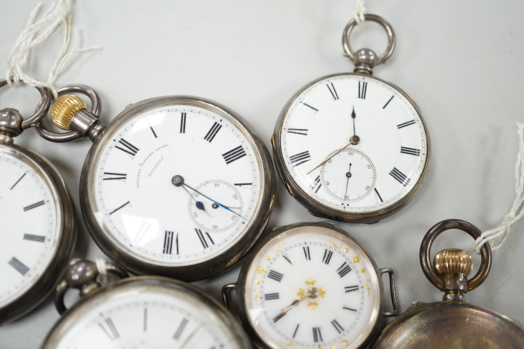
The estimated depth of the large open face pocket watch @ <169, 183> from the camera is 15 cm.
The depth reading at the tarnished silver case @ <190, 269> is 14 cm.
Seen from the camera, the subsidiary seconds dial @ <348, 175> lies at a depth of 16 cm.
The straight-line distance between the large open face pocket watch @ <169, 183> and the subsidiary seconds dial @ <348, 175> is 5 cm.
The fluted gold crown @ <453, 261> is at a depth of 15 cm.
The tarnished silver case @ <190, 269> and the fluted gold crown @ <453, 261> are 7 cm apart.
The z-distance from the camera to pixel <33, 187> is 15 cm.
